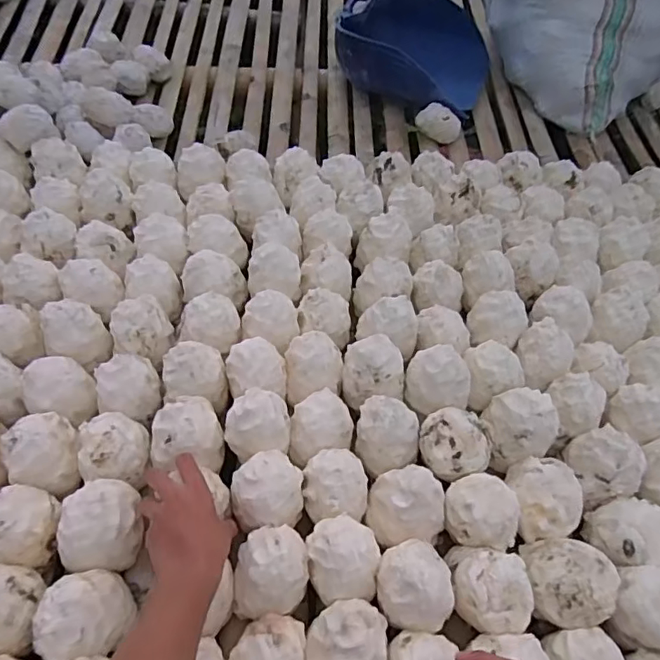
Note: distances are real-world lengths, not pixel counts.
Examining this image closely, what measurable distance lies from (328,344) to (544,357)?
0.298 meters

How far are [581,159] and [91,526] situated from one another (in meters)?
1.122

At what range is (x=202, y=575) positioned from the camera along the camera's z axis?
0.484 meters

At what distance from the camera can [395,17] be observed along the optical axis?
1.200m

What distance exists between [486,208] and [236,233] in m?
0.431

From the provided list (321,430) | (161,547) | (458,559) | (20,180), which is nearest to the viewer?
(161,547)

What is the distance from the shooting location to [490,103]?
47.23 inches

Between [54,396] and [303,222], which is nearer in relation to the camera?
[54,396]

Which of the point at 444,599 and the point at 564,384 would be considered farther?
the point at 564,384

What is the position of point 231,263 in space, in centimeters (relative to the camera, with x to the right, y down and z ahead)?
(-15.2, -10.2, 83.1)

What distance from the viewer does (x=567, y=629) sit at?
57.1cm

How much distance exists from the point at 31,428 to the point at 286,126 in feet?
2.548

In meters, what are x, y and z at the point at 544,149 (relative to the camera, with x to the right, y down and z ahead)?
(0.455, -0.382, 1.143)

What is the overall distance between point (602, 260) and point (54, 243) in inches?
34.38

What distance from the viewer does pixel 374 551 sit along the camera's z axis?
23.56 inches

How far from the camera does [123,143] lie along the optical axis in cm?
94.0

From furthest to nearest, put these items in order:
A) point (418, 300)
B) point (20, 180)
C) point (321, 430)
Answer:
point (20, 180)
point (418, 300)
point (321, 430)

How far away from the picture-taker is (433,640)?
0.528 meters

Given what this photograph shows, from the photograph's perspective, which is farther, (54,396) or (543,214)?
(543,214)

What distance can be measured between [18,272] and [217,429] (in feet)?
1.202

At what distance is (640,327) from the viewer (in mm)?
786

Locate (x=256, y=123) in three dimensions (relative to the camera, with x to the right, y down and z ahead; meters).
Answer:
(-0.152, -0.427, 1.116)

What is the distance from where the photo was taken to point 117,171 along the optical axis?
923 mm
